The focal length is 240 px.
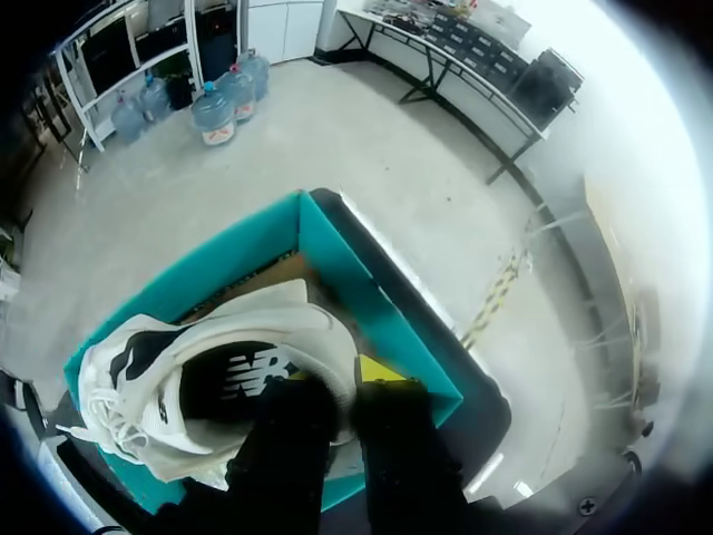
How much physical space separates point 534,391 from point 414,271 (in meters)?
1.473

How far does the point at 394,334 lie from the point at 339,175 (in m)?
1.323

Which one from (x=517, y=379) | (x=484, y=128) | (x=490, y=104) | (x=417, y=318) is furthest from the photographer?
(x=484, y=128)

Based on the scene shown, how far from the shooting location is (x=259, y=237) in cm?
26.0

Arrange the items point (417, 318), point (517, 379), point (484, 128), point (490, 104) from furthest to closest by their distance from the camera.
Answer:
point (484, 128), point (490, 104), point (517, 379), point (417, 318)

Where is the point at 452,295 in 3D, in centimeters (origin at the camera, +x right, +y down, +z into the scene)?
(62.2, 15.5, 131.6)

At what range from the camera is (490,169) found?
71.54 inches

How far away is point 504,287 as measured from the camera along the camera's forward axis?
1434 mm

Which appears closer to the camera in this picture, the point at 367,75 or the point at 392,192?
the point at 392,192

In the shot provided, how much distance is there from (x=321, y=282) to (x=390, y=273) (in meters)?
0.116

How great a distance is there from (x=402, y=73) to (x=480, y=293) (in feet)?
8.412

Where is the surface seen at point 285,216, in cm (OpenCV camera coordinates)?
(-7.3, -6.1, 26.0)

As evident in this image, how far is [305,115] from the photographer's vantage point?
151.5 cm

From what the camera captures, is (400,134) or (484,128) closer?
(400,134)

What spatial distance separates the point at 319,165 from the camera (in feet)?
4.539

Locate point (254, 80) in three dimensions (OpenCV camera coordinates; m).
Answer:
(-0.677, -1.355, 1.176)

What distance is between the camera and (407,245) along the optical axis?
134.2cm

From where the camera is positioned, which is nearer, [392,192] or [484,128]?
[392,192]

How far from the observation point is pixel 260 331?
9.4 cm

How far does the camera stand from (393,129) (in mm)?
1658

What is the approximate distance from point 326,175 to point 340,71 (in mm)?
1601

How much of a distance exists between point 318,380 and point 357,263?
153 millimetres

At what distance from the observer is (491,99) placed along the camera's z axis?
1.503 m
